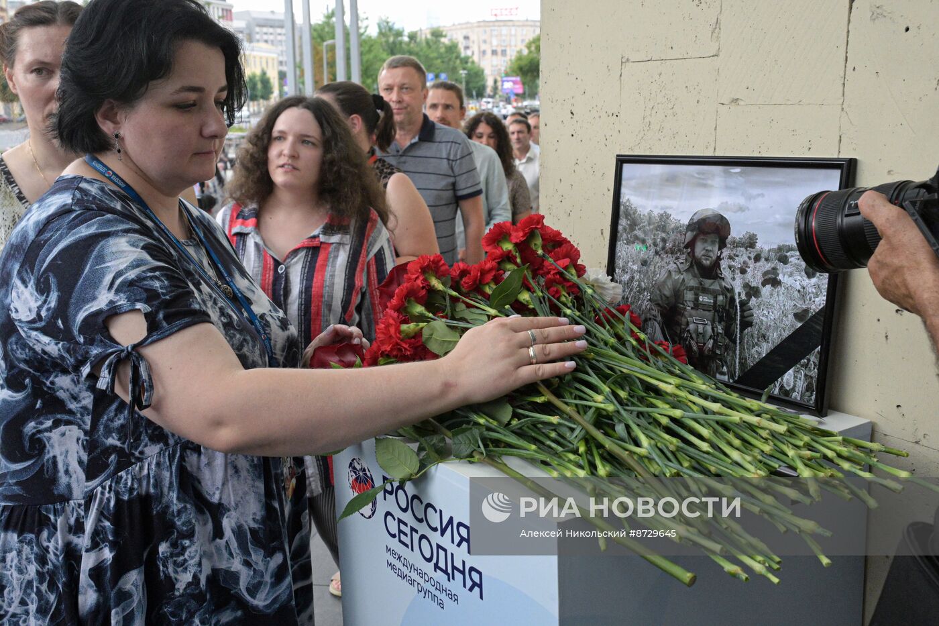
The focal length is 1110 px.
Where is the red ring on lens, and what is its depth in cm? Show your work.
Position in the image: (813, 229)
Edges: (819, 196), (825, 264)
Span in the image = √((825 − 819)² + (264 − 196)²) = 68 px
Actual span ≈ 7.5 cm
Depth = focal length × actual span ÷ span in the image = 1110 × 7.5 ÷ 68 = 122.4 cm
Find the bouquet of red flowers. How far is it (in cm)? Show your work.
Position in the image: (603, 402)
Edges: (382, 294), (922, 482)
Span in the image = √((922 − 382)² + (482 − 294)²) = 572 px
Actual span ≈ 60.0 cm
Depth = focal length × actual span ÷ span in the image = 1110 × 60.0 ÷ 572 = 116.4 cm
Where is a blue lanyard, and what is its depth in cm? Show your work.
Position in the image: (186, 252)
Edges: (92, 154), (276, 361)
Span in the image = √((276 − 92)² + (361 − 154)²) = 277 px
Actual span ≈ 29.5 cm
Depth = focal length × actual span ÷ span in the image = 1110 × 29.5 ÷ 277 = 118.2 cm
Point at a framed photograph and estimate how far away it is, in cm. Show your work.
Position in the image: (729, 266)
Edges: (655, 157), (824, 412)
Span in the image = √((824 − 655)² + (412 − 157)²) = 306 px
Actual span ≈ 42.4 cm
Depth = focal length × actual span ÷ span in the image = 1110 × 42.4 ÷ 306 = 153.8 cm
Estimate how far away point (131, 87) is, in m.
1.137
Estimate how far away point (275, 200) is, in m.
2.008
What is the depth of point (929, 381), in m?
1.387
